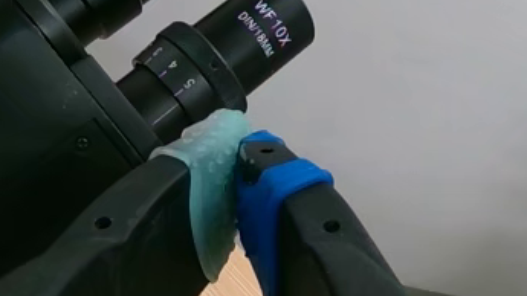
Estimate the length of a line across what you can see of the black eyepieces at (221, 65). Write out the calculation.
Physical size ≈ 2.9 cm
Endpoints: (198, 22), (244, 105)
Apparent size = √((244 − 198)² + (105 − 22)²) = 95 px
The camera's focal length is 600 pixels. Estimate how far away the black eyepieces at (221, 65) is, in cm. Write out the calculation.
Distance = focal length × physical size ÷ apparent size = 600 × 2.9 ÷ 95 = 18.3 cm
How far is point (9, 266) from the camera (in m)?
0.150
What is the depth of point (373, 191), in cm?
135.2
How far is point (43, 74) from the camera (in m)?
0.150
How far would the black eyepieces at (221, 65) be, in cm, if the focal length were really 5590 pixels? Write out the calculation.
Distance = focal length × physical size ÷ apparent size = 5590 × 2.9 ÷ 95 = 170.6 cm
